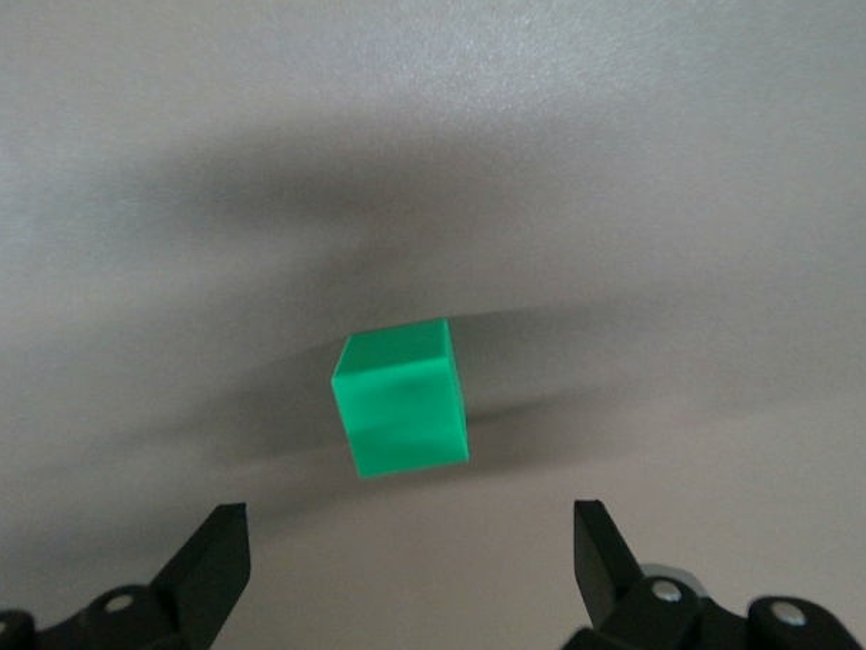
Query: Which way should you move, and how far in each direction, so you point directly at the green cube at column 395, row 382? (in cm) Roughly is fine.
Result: Left: 0 centimeters, up: 4 centimeters.
